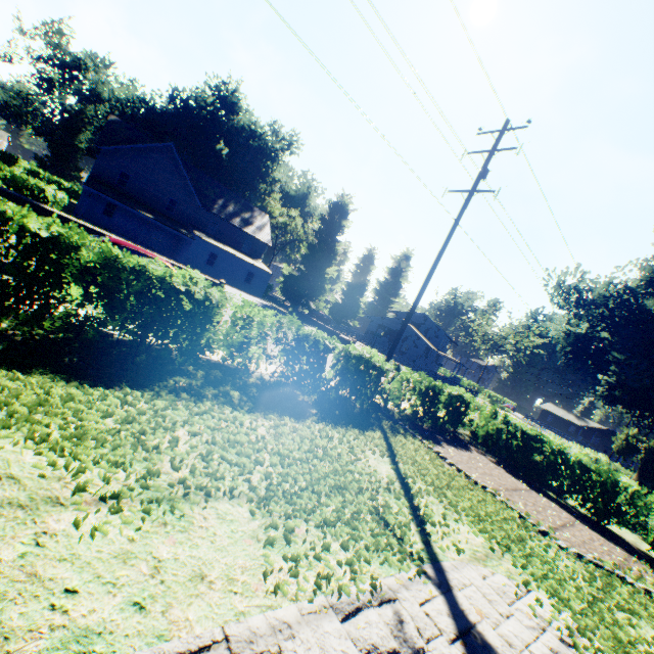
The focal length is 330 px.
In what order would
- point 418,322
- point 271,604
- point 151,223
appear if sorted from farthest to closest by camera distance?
point 418,322 > point 151,223 > point 271,604

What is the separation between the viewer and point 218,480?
3953mm

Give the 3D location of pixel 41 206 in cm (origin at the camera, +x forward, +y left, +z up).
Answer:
(1672, 1460, 614)

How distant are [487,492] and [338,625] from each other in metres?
7.11

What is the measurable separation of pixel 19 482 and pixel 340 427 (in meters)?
6.12

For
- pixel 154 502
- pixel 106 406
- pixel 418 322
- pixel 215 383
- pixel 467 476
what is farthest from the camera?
pixel 418 322

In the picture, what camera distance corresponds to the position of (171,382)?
584 centimetres

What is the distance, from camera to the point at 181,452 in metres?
4.05

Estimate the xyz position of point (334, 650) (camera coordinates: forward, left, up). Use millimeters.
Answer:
(2643, -62, -2614)

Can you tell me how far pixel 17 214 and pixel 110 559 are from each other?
4.90 meters

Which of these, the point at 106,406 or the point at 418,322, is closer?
the point at 106,406

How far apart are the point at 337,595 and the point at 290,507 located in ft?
3.63

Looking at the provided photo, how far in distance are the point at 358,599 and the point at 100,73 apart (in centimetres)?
9054

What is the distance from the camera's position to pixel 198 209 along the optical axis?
3916 centimetres

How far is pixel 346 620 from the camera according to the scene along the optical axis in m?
2.96

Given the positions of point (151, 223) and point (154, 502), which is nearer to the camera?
point (154, 502)

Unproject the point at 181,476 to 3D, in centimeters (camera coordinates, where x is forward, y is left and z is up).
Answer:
(361, 161, -165)

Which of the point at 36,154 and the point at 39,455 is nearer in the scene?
the point at 39,455

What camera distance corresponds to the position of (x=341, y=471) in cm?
562

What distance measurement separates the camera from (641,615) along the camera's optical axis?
5.82 meters

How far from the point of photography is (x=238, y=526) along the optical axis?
3426 millimetres

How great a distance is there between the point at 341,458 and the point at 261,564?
10.9ft

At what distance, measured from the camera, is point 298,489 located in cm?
455
